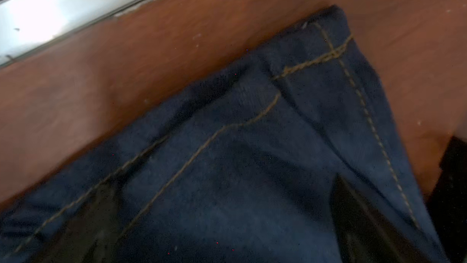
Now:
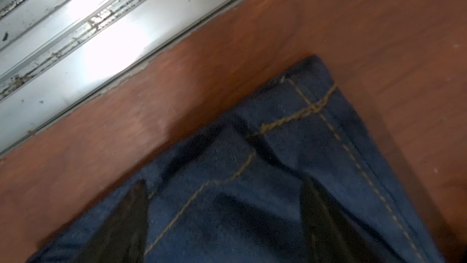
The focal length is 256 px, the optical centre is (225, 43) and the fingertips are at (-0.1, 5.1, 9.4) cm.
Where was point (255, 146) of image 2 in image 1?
[278, 88]
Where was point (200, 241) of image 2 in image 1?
[209, 191]
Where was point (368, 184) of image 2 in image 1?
[370, 130]
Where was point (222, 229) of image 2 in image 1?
[236, 177]
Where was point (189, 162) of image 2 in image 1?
[207, 105]
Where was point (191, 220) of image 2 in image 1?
[200, 169]
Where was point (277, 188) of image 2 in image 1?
[294, 133]
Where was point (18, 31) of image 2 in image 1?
out of view
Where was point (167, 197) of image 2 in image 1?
[177, 144]
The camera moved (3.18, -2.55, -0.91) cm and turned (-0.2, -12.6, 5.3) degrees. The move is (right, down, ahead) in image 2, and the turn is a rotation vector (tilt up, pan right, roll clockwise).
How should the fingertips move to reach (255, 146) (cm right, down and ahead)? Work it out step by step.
Same point in image 1: (278, 88)
Lens distortion: small
Without the rotation = (278, 88) rotated by (0.2, 12.6, -5.3) degrees = (345, 82)
Parallax in x = 345 - 255 = 90 px
Pixels from centre = 345 - 225 = 120 px
Depth = (focal length × move right - pixels from centre × move ahead) / parallax = (256 × 3.18 - 120 × (-0.91)) / 90 = (814.08 - (-109.2)) / 90 = 923.28 / 90 = 10.3 cm
Right of the camera ≈ 1.2 cm
Down from the camera ≈ 3.9 cm
From the fingertips = (right, down, depth) - fingertips = (1.2, 3.9, 10.3) - (-0.1, 5.1, 9.4) = (1.3, -1.2, 0.9) cm
Would the fingertips close on that exact spot? maybe
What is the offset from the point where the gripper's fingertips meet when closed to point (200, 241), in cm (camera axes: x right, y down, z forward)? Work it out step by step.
Same point in image 1: (209, 191)
Lens distortion: small
Without the rotation = (209, 191) rotated by (0.2, 12.6, -5.3) degrees = (280, 190)
Parallax in x = 280 - 200 = 80 px
Pixels from centre = 280 - 225 = 55 px
Depth = (focal length × move right - pixels from centre × move ahead) / parallax = (256 × 3.18 - 55 × (-0.91)) / 80 = (814.08 - (-50.05)) / 80 = 864.13 / 80 = 10.8 cm
Right of the camera ≈ -1.0 cm
Down from the camera ≈ 7.8 cm
From the fingertips = (right, down, depth) - fingertips = (-1.0, 7.8, 10.8) - (-0.1, 5.1, 9.4) = (-0.9, 2.7, 1.4) cm
Would the fingertips close on that exact spot? no
